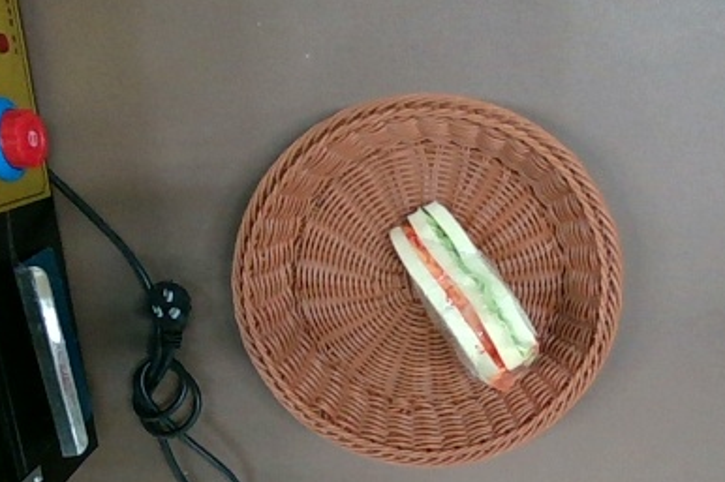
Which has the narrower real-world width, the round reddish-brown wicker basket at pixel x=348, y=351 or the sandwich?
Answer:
The sandwich
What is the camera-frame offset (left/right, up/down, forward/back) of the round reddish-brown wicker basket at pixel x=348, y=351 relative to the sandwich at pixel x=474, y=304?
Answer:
9.4 cm left, then 3.6 cm down, then 11.1 cm forward
